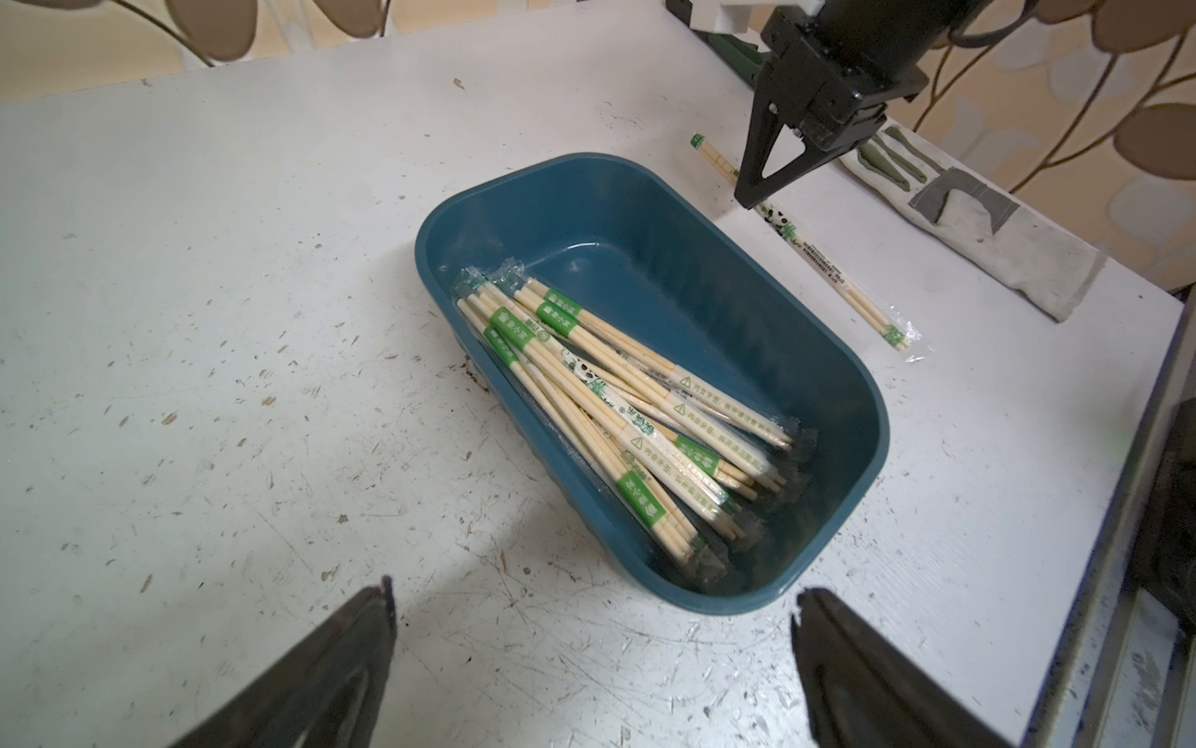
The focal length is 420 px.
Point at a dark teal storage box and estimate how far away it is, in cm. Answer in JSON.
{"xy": [587, 216], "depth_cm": 32.9}
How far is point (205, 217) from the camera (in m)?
0.290
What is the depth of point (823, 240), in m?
0.379
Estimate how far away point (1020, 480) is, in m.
0.276
